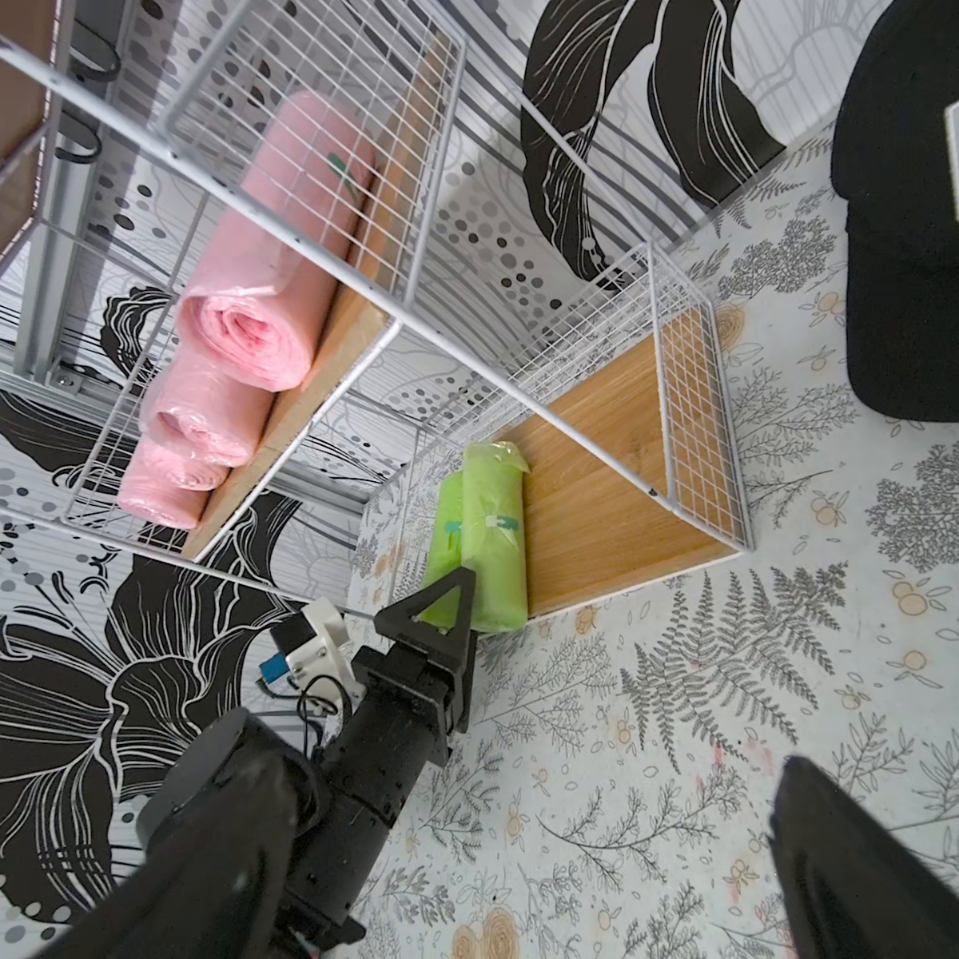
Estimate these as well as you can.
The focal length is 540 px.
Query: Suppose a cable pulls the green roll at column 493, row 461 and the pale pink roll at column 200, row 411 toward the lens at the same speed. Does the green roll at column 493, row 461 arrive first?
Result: No
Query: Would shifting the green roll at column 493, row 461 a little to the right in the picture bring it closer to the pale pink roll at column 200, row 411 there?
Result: No
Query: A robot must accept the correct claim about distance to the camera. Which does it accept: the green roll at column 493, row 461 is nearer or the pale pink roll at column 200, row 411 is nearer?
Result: The pale pink roll is nearer
